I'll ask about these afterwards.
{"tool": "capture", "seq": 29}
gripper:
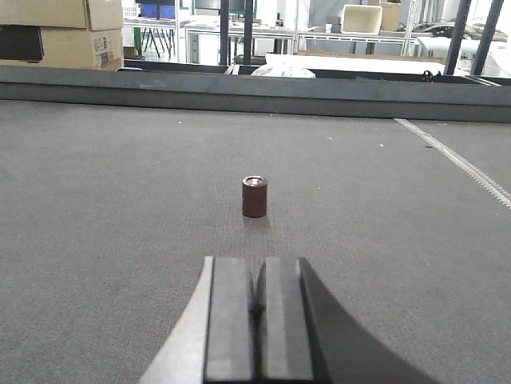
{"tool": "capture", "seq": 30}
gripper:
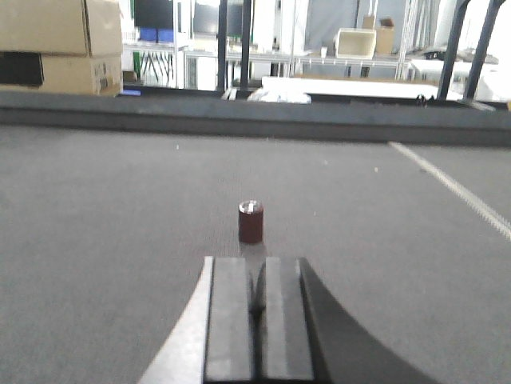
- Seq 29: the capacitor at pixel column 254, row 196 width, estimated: 1.1 inches.
